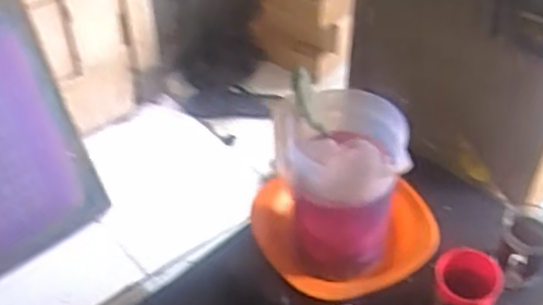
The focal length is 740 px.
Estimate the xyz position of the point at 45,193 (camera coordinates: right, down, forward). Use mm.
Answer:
(-537, 99, 1812)

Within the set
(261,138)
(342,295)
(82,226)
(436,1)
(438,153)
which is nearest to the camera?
(342,295)

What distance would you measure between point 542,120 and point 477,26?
152 mm

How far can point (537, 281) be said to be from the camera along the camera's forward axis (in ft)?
2.966

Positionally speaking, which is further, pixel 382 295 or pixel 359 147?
pixel 382 295

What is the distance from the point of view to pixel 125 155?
7.097ft

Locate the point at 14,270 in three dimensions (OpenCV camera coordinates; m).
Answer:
(-0.598, 0.278, 1.780)

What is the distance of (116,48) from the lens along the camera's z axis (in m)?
2.064

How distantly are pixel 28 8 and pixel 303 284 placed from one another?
118.3cm

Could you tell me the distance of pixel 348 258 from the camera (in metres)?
0.904

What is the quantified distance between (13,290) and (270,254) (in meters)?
1.020

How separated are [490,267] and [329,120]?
0.256 meters

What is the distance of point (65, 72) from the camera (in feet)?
6.281

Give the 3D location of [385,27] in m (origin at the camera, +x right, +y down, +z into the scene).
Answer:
(0.169, -0.185, 1.080)

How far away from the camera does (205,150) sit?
2145mm

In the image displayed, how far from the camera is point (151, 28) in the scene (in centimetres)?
221.7

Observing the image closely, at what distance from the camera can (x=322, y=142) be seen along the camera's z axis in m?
0.859

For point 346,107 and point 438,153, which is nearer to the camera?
point 346,107

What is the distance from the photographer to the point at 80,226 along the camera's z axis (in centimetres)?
185.4

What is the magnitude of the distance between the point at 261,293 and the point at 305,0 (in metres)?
1.344

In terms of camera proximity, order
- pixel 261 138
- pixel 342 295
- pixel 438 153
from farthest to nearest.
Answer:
pixel 261 138 → pixel 438 153 → pixel 342 295

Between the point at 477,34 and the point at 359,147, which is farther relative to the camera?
the point at 477,34

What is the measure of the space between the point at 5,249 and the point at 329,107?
46.24 inches
